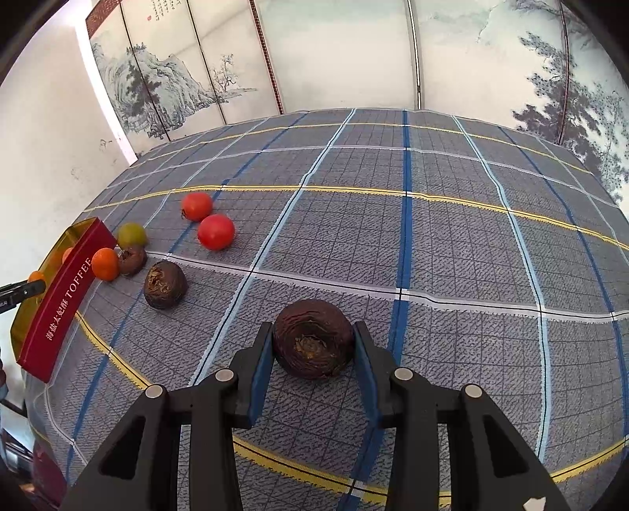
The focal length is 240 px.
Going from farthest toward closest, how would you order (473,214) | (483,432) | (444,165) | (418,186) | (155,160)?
(155,160), (444,165), (418,186), (473,214), (483,432)

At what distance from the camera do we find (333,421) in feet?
0.329

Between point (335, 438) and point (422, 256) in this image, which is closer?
point (335, 438)

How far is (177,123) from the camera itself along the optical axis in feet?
3.619

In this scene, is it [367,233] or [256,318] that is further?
[367,233]

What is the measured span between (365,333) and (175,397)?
0.273ft

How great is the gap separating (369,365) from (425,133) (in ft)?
1.164

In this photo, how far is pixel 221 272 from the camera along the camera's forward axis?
0.588ft

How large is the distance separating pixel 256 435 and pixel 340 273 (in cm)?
11.1

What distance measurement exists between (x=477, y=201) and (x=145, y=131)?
1.877 meters

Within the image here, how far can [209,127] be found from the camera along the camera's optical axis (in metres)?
1.098

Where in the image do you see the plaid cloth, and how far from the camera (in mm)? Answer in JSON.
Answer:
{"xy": [433, 236], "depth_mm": 165}

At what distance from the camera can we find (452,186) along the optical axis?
0.660ft

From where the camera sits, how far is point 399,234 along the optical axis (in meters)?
0.172

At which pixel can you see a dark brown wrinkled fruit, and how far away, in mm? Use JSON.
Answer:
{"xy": [313, 338], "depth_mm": 104}

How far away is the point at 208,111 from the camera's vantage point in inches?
40.02

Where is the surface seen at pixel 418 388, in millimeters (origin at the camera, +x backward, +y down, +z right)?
(-67, 40, 34)

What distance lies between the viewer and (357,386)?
0.110m

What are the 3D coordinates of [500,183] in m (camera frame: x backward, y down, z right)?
(-0.196, -0.093, 0.206)
